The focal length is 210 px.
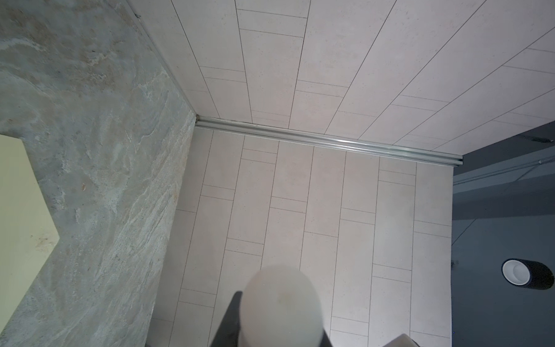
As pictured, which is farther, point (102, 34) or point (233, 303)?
point (102, 34)

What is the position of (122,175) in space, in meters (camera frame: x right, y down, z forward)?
(-0.316, 0.005, 0.402)

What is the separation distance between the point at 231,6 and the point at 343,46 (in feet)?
0.73

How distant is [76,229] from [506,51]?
78.2 cm

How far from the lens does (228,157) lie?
76.8cm

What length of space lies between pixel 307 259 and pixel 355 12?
62.2 cm

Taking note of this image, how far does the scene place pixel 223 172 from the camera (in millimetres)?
755

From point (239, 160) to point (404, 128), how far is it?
1.796 ft

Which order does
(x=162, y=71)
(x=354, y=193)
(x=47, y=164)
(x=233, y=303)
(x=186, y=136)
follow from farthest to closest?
(x=354, y=193), (x=186, y=136), (x=162, y=71), (x=47, y=164), (x=233, y=303)

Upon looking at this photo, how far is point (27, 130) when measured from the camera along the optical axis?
9.39 inches

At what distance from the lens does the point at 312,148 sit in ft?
2.59

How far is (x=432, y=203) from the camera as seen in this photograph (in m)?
0.77

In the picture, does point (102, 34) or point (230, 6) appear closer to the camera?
point (102, 34)

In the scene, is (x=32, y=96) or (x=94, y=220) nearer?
(x=32, y=96)

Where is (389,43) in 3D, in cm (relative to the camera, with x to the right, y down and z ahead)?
(20.6, -22.5, 41.3)

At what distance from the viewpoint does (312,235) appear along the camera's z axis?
2.357 ft

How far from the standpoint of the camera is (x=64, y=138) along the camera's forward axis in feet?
0.93

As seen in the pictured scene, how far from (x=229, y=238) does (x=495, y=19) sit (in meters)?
0.75

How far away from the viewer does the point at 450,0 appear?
340 mm

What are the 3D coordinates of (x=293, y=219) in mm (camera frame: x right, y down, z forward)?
(52, 155, 728)

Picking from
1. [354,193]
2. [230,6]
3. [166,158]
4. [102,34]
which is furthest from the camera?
[354,193]

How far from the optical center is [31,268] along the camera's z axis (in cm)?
22.8

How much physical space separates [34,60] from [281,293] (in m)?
0.39
